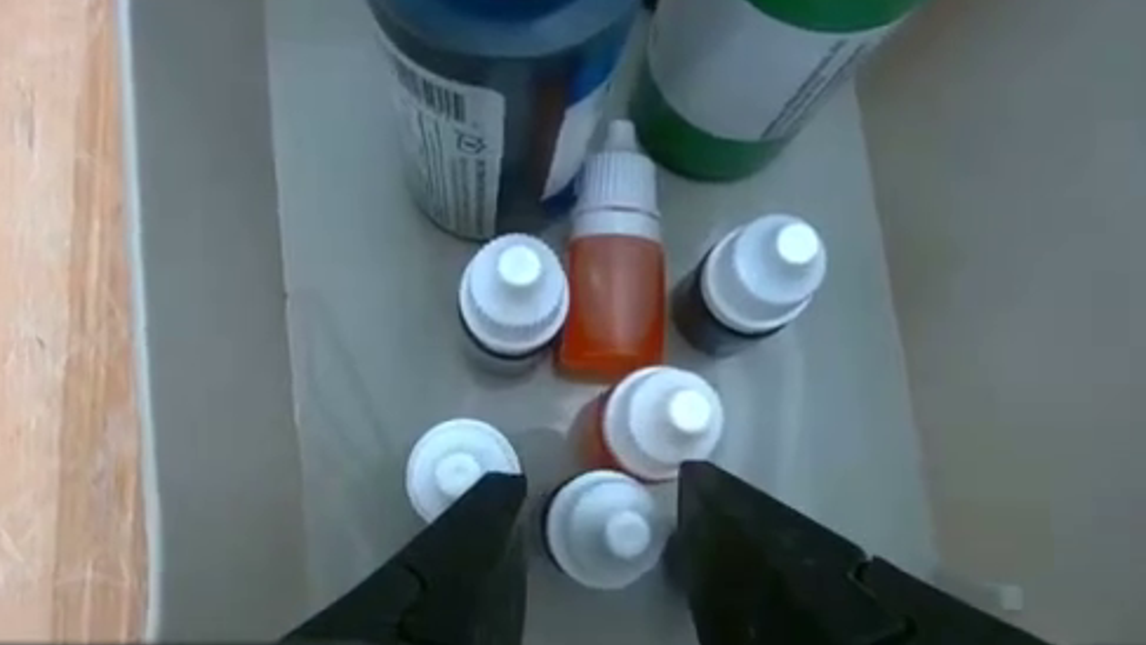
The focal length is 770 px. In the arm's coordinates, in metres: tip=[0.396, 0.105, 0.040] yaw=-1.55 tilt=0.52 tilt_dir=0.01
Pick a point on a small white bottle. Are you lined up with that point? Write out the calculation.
Small white bottle: at (608, 530)
Where the gripper would land: (600, 488)
Error right in the image: about 0.001 m
Error up in the image: about -0.006 m
Image right, in the arm's axes = (cos(yaw), sin(yaw)) = (cos(-1.55), sin(-1.55)) = (0.021, -1.000)
Image up, in the arm's axes = (-sin(yaw), cos(yaw)) = (1.000, 0.021)
Move = error right * image right + error up * image up = 0.001 * (0.021, -1.000) + (-0.006) * (1.000, 0.021) = (-0.006, -0.001) m
Target = tip + move = (0.396, 0.105) + (-0.006, -0.001) = (0.390, 0.104) m
Distance to move = sqrt((-0.006)^2 + (-0.001)^2) = 0.006 m
Lined up (within 0.02 m)? 0.006 < 0.02, so yes
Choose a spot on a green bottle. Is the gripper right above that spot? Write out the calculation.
Green bottle: at (780, 3)
Where the gripper would land: (600, 488)
Error right in the image: about 0.021 m
Error up in the image: about 0.062 m
Image right, in the arm's axes = (cos(yaw), sin(yaw)) = (cos(-1.55), sin(-1.55)) = (0.021, -1.000)
Image up, in the arm's axes = (-sin(yaw), cos(yaw)) = (1.000, 0.021)
Move = error right * image right + error up * image up = 0.021 * (0.021, -1.000) + 0.062 * (1.000, 0.021) = (0.062, -0.020) m
Target = tip + move = (0.396, 0.105) + (0.062, -0.020) = (0.458, 0.085) m
Distance to move = sqrt(0.062^2 + (-0.020)^2) = 0.065 m
Lined up (within 0.02 m)? 0.065 >= 0.02, so no
